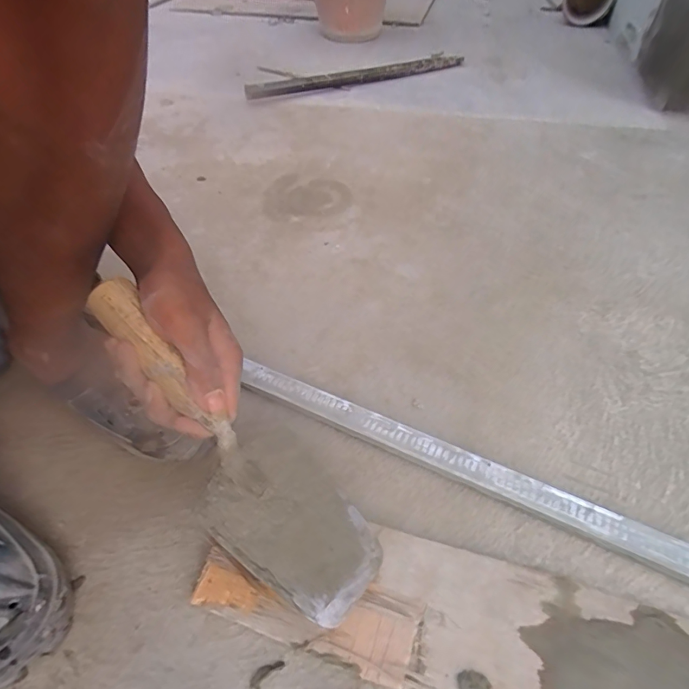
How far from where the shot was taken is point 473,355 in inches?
18.94

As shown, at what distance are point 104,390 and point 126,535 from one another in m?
0.132

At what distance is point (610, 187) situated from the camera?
0.647m

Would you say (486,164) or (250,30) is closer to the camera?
(486,164)

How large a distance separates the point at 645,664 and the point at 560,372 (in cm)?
25.5

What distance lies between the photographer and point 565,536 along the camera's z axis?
1.180ft

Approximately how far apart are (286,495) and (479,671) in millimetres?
186

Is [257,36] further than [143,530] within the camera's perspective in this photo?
Yes

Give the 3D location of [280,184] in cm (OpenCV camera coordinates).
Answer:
(-10.3, -25.8, 67.5)

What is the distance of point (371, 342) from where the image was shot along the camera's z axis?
49.2cm

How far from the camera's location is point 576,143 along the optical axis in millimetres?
740

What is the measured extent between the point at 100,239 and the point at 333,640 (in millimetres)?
338

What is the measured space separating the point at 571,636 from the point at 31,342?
49.6 cm

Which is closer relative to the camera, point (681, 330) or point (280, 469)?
point (280, 469)

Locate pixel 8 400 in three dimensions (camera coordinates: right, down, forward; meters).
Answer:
(-0.366, 0.060, 0.456)

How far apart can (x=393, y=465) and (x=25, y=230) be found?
1.108ft

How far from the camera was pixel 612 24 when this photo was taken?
1027 mm

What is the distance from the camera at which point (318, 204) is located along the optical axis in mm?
644

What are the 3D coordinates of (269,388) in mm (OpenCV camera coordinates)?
(-79, 46, 442)

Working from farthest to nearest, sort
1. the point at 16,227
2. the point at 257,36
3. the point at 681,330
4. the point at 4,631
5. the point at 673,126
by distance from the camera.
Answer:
the point at 257,36, the point at 673,126, the point at 681,330, the point at 4,631, the point at 16,227

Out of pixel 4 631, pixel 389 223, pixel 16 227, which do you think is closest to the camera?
pixel 16 227

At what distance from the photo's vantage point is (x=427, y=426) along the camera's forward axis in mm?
425

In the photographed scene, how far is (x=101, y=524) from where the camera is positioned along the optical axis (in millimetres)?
379
